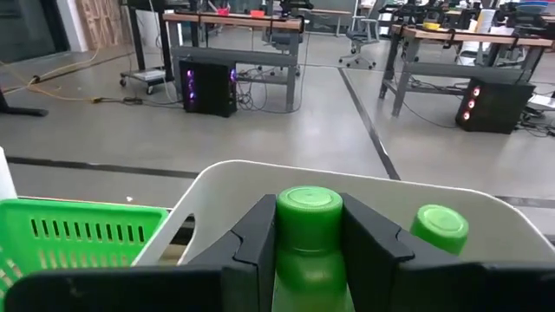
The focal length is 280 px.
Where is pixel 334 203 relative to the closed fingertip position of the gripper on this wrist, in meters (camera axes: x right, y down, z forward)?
(0.006, -0.003, -0.019)

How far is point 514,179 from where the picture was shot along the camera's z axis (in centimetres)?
209.7

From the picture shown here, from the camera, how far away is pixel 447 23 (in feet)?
9.529

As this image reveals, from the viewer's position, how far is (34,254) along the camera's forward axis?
0.190 meters

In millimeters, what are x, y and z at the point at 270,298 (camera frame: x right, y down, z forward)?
(-4, 40, 78)

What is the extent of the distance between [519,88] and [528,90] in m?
0.094

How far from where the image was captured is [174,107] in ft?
9.258

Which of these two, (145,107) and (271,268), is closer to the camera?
(271,268)

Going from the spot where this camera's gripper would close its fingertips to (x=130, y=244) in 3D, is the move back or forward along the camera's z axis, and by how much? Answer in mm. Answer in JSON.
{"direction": "forward", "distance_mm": 81}

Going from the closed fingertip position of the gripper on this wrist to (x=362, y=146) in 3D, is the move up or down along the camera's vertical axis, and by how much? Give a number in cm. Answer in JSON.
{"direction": "up", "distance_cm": 9.7}

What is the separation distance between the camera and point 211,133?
2377mm

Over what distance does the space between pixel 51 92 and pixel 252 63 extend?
220.3cm

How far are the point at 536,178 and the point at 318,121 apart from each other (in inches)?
70.32

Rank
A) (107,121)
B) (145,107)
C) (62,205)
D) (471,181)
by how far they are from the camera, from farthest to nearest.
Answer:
(145,107) → (107,121) → (471,181) → (62,205)

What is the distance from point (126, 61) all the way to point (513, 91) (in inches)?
196.29

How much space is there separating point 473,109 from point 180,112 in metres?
2.925

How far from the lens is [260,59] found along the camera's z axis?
2.652 metres

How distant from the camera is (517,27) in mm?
2789

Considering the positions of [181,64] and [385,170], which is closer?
[385,170]

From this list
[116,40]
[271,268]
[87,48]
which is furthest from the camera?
[116,40]

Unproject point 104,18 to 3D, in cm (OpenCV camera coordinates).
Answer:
(-317.0, -244.1, 493.3)

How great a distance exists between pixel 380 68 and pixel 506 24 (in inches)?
80.68

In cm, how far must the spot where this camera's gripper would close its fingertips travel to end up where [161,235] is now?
7.8

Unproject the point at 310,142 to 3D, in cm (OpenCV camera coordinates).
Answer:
(22.6, -11.5, 236.6)

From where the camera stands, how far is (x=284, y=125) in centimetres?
262.9

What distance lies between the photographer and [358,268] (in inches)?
3.09
